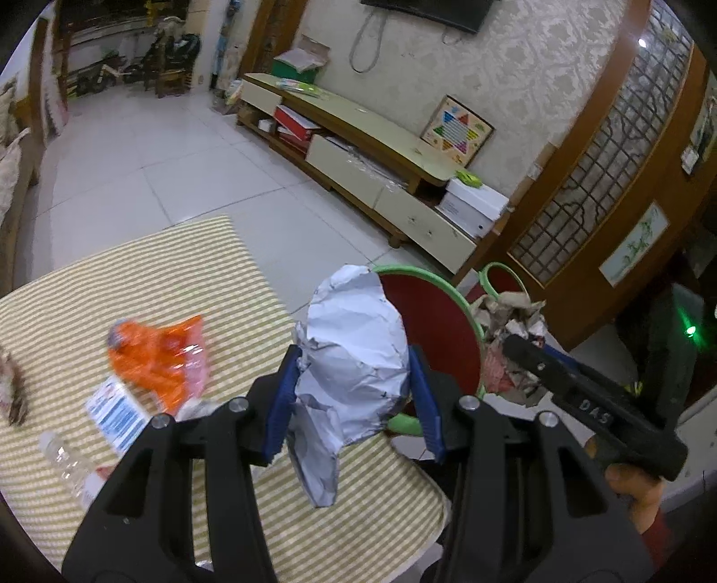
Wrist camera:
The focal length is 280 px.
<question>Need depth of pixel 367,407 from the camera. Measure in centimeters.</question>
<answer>9.2 centimeters</answer>
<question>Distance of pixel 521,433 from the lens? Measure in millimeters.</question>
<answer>60 millimeters</answer>
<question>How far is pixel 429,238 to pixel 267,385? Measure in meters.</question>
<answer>1.129 meters</answer>
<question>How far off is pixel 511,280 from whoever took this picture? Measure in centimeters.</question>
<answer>102.0 centimeters</answer>
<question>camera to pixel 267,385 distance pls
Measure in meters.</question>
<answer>0.083 meters</answer>
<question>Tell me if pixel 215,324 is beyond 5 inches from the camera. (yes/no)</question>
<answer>yes</answer>
